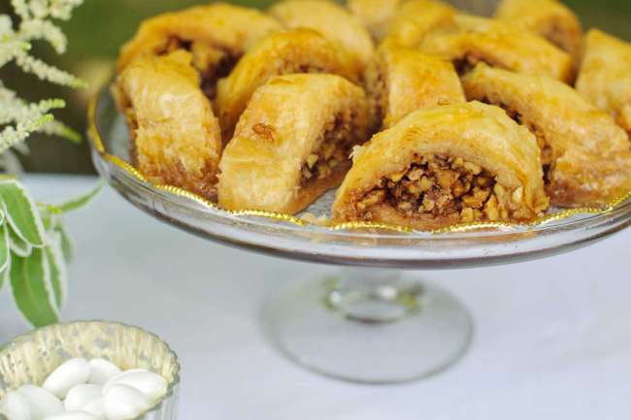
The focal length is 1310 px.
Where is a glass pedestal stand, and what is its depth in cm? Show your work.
Position in the image: (369, 326)
Opposite edges: (266, 320), (470, 334)
Apparent span = √((470 − 266)² + (334 − 320)²) = 204 px
Real span ≈ 10.3 cm
Depth = focal length × real span ÷ apparent span = 1310 × 10.3 ÷ 204 = 66.1 cm
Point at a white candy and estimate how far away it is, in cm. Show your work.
Position in the image: (140, 383)
Opposite edges: (107, 381), (166, 386)
Apparent span = √((166 − 107)² + (386 − 381)²) = 59 px
Real span ≈ 2.3 cm
Depth = focal length × real span ÷ apparent span = 1310 × 2.3 ÷ 59 = 51.1 cm
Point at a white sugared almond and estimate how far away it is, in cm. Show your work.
Position in the image: (67, 376)
Opposite edges: (47, 389), (88, 363)
Apparent span = √((88 − 47)² + (389 − 363)²) = 49 px
Real span ≈ 2.0 cm
Depth = focal length × real span ÷ apparent span = 1310 × 2.0 ÷ 49 = 53.5 cm
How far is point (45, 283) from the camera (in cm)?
60.5
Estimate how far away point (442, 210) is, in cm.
55.0
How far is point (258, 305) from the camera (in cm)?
67.6
